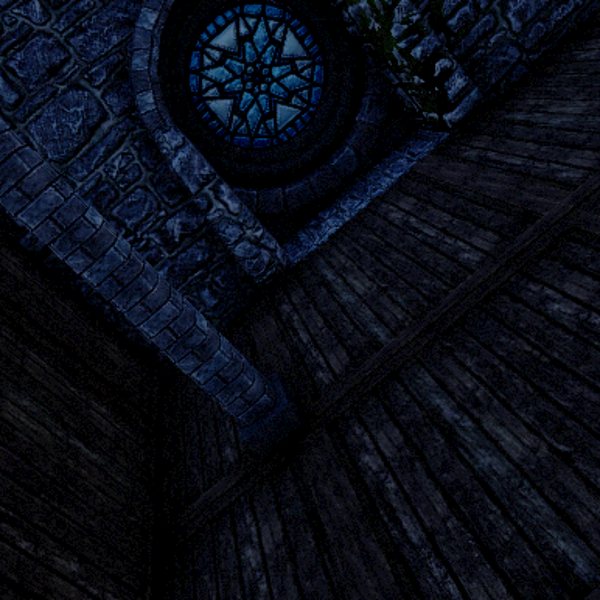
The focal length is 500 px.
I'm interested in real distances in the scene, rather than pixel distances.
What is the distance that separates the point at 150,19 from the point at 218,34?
5.03 ft

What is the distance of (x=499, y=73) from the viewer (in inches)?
263

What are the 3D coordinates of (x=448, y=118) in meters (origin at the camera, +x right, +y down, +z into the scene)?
(1.94, -2.44, 6.57)

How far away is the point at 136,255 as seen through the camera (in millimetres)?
3837

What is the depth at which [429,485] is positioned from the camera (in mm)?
3558

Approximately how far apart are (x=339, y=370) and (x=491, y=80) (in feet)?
15.2

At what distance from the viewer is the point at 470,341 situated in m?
4.19

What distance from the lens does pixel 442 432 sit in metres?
3.79

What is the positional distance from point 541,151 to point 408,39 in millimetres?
2125

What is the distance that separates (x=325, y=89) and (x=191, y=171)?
2899 mm

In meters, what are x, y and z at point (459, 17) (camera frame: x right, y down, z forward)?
(2.03, -3.66, 6.25)

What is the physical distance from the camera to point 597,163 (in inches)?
183

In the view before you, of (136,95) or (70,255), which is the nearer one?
(70,255)

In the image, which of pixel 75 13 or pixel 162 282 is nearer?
pixel 162 282

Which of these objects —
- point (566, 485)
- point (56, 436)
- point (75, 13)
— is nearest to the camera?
point (566, 485)

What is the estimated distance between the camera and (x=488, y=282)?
14.6 ft

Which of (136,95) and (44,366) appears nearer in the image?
(44,366)

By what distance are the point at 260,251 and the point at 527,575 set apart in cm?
457

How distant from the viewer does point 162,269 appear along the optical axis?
6582 mm

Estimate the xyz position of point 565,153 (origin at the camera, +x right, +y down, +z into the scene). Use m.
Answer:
(2.60, -1.49, 5.06)

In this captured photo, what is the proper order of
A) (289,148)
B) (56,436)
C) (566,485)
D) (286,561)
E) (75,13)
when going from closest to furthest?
(566,485) → (286,561) → (56,436) → (75,13) → (289,148)

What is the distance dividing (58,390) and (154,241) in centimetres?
239

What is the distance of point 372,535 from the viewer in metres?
3.53
